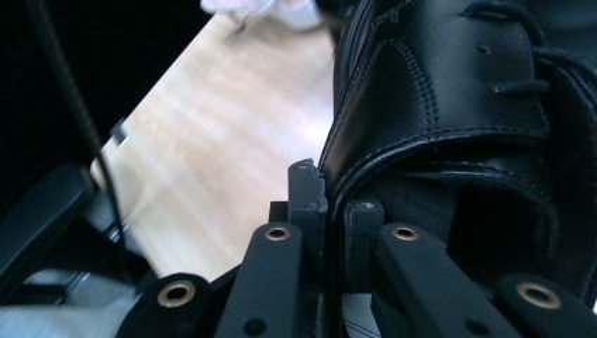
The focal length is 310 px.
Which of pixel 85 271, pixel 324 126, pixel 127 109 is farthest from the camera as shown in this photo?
pixel 127 109

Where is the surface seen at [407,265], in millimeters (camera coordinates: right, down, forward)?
(23, 20, 63)

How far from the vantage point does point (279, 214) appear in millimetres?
97

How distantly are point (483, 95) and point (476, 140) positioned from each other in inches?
0.60

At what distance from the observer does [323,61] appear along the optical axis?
40.4cm

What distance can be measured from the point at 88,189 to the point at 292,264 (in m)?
0.432

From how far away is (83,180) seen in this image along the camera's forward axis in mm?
401

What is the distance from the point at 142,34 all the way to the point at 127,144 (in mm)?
282

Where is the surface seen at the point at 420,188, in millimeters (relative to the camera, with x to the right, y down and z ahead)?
(37, 6, 92)

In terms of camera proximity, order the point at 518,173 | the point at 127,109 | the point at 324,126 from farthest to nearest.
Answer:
the point at 127,109 > the point at 324,126 > the point at 518,173

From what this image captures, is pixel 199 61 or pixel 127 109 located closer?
pixel 199 61

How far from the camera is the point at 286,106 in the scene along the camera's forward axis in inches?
15.74

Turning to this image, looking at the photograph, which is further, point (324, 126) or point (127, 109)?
point (127, 109)

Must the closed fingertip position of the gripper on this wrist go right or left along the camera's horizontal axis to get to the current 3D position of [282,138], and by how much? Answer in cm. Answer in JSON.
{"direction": "left", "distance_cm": 2.8}

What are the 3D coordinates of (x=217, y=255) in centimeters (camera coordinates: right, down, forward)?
(-9.3, 10.1, 35.7)

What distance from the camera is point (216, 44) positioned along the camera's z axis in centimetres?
50.5

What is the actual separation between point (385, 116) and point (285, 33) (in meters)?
0.410

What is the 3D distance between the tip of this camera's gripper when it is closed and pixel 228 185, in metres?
0.292

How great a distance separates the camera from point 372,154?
8.4cm

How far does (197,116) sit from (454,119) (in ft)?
1.405

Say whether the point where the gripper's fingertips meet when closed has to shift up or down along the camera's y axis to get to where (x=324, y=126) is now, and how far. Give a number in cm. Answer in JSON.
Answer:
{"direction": "up", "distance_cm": 5.7}

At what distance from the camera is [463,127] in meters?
0.078

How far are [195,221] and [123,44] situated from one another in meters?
0.469

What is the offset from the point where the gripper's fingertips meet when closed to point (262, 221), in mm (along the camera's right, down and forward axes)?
(-49, 54, 238)

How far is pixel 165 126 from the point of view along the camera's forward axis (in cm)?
47.6

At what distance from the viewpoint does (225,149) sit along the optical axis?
16.19 inches

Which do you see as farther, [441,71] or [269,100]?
[269,100]
